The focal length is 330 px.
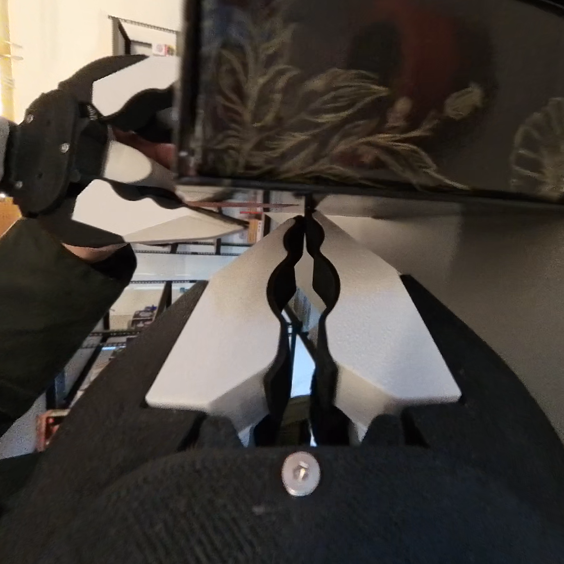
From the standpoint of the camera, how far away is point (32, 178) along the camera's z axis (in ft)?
0.64

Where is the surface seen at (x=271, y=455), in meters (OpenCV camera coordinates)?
(-0.001, 0.027, 0.056)

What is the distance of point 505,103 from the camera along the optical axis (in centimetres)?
7.7

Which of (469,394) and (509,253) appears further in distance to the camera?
(509,253)

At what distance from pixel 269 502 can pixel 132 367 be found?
0.04 metres

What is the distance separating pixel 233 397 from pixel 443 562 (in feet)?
0.13

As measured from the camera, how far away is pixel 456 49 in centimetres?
7.1

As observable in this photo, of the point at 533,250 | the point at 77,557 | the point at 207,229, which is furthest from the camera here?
the point at 207,229

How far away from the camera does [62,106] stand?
0.608 feet

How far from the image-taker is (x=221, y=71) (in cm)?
6.0

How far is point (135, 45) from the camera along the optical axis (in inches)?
146.67

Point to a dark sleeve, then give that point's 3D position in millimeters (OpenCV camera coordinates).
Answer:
(6, 319), at (-210, 25, 277)

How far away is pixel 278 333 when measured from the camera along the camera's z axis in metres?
0.08

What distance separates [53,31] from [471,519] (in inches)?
203.07

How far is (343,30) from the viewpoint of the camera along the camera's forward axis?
0.06 meters

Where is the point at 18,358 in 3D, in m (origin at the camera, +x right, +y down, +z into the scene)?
(-0.210, 0.057, 0.293)

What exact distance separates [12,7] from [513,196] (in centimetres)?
530.6
